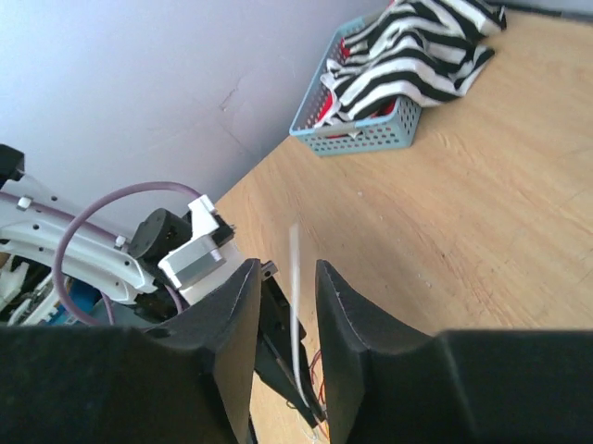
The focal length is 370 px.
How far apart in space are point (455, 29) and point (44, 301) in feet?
3.43

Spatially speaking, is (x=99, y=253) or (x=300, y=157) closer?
(x=99, y=253)

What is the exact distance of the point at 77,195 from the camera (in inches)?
30.92

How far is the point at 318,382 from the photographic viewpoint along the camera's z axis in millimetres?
468

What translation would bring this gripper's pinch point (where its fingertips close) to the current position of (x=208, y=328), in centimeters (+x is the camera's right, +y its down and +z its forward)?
(-1.3, 0.4, -7.2)

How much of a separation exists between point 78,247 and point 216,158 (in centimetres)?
51.3

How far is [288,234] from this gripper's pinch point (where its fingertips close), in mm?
500

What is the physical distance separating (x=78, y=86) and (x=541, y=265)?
0.79m

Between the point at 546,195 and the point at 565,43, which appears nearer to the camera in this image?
the point at 546,195

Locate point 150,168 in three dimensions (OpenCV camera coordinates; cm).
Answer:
(-33.2, -12.5, 81.4)

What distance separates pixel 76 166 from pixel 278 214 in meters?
0.44

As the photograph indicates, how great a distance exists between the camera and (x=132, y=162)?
78.9 cm

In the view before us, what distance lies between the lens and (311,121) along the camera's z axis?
695mm

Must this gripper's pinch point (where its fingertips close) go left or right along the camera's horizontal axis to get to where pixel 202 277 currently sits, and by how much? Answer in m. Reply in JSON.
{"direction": "left", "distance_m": 0.070}

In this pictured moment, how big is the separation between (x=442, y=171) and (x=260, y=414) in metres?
0.42

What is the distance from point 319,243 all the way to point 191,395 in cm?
53.9

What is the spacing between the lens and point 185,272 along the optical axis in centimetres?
26.4

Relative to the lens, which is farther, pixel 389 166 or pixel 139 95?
pixel 139 95

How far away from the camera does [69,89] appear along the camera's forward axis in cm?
66.6

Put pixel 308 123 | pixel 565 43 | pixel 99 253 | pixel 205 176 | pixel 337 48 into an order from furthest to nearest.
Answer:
pixel 205 176 > pixel 337 48 > pixel 308 123 > pixel 565 43 > pixel 99 253

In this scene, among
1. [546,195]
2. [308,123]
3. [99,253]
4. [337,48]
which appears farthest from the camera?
[337,48]

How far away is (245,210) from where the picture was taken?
77.0 cm

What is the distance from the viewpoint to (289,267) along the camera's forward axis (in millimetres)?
605

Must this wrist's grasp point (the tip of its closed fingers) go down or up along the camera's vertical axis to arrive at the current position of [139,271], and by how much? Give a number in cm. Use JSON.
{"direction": "down", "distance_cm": 3.4}

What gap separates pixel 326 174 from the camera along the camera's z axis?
26.50 inches

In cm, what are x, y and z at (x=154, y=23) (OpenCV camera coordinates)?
(-26.3, -36.7, 65.7)

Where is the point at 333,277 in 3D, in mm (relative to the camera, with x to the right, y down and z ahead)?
(11, 17, 118)
